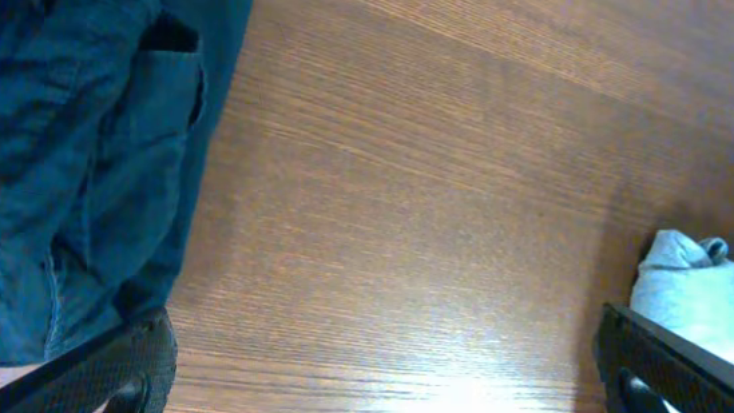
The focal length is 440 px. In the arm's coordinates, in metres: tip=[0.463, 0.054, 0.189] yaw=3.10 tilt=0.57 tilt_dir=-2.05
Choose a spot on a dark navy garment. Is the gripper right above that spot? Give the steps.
Dark navy garment: pixel (102, 14)
Going straight down, the gripper lands at: (305, 240)
Offset right in the picture ≈ -0.094 m
Offset up in the picture ≈ 0.104 m
Picture right, in the arm's axes = (cos(yaw), sin(yaw)) = (cos(3.10), sin(3.10)) = (-0.999, 0.042)
Picture up, in the arm's axes = (-sin(yaw), cos(yaw)) = (-0.042, -0.999)
Move = offset right * picture right + offset up * picture up = -0.094 * (-0.999, 0.042) + 0.104 * (-0.042, -0.999) = (0.090, -0.108) m
New position = tip + move = (0.463, 0.054) + (0.090, -0.108) = (0.553, -0.054) m
Distance to move = sqrt(0.090^2 + (-0.108)^2) = 0.141 m
Lined up (within 0.02 m)? 0.141 >= 0.02, so no
